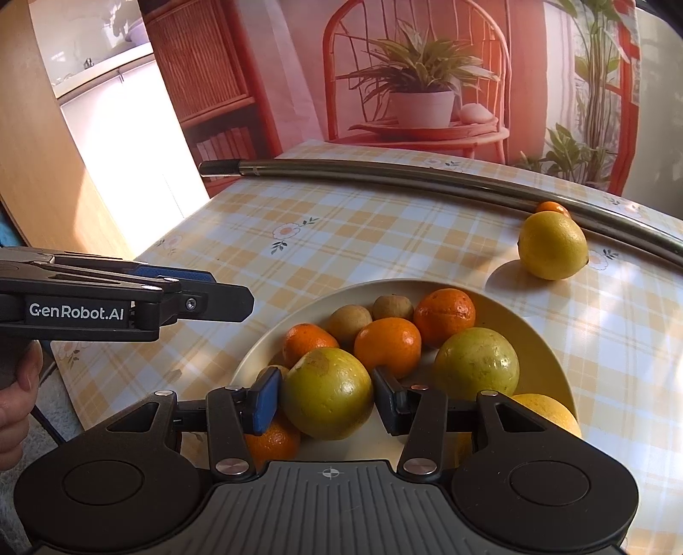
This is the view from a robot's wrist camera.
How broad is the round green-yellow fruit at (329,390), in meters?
0.038 meters
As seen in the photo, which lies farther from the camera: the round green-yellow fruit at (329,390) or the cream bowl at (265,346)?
The cream bowl
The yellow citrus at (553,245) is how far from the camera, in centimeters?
19.0 centimeters
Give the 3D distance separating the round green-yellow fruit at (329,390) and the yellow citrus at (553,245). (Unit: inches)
7.7 inches
